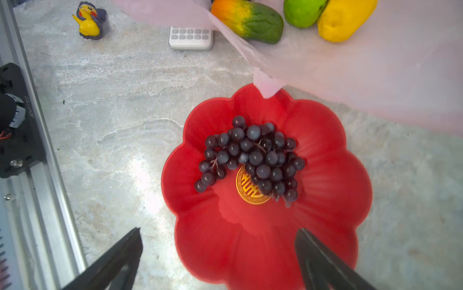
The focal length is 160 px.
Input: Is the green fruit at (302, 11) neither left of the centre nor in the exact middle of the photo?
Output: yes
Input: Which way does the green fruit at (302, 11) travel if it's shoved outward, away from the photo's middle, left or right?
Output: right
